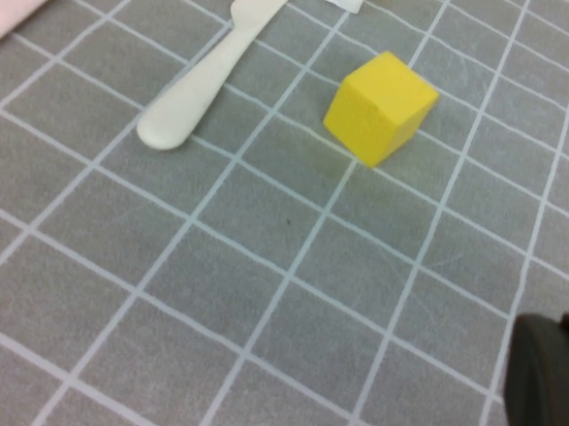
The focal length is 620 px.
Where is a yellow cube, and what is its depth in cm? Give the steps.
Pixel: (381, 105)
Edges: (344, 144), (412, 71)
Size in the image = sqrt((412 - 344)**2 + (144 - 71)**2) = 100 px
Actual size ~ 4.8 cm
Depth = focal length * actual size / size in the image = 620 * 4.8 / 100 = 29.8 cm
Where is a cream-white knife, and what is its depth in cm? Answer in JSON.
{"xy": [175, 113], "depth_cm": 28.5}
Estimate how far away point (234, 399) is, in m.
0.233
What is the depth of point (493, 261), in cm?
30.2
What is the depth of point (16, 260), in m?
0.239
